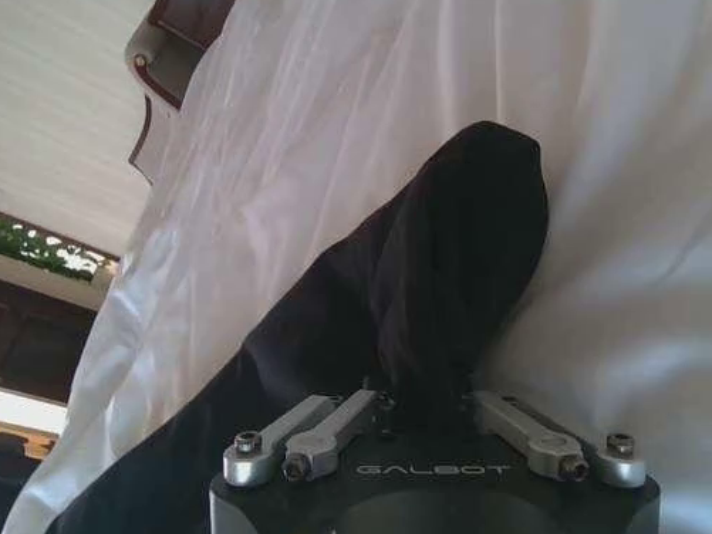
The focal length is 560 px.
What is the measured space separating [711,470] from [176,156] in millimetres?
1173

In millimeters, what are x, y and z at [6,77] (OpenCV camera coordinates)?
(-2180, -1188, 3552)

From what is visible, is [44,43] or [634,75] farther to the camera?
[44,43]

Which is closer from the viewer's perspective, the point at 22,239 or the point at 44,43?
the point at 44,43

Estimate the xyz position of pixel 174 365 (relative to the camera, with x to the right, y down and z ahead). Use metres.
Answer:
(-0.148, 0.081, 0.463)

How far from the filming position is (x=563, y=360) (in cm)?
17.2

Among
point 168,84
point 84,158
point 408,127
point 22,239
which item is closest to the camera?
point 408,127

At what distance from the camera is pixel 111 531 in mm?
373

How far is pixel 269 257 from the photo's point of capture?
401 mm

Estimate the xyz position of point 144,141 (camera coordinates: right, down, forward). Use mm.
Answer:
(-1415, -845, 3785)

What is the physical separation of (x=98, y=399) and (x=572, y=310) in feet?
2.32

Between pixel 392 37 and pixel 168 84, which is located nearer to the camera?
pixel 392 37

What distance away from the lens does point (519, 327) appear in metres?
0.19

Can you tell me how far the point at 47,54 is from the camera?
3478 millimetres

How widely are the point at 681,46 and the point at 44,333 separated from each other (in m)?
5.31

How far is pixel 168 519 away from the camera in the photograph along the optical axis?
1.137 ft

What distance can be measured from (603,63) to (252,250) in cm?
29.8

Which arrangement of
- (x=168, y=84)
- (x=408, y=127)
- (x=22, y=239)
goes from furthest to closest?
(x=22, y=239) → (x=168, y=84) → (x=408, y=127)

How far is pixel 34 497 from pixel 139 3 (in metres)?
3.35

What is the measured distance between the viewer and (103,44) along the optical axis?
3.46 m

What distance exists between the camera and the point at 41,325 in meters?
4.75

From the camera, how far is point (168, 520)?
0.35 meters

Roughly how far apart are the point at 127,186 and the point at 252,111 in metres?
3.86
